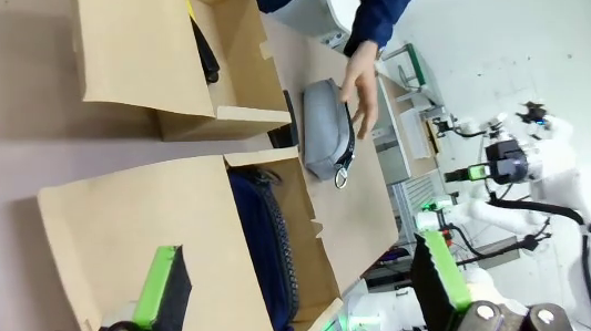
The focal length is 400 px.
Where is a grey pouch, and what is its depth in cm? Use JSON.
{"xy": [328, 155], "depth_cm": 75.3}
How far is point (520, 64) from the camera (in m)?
2.843
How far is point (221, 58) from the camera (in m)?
0.627
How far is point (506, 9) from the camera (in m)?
2.897
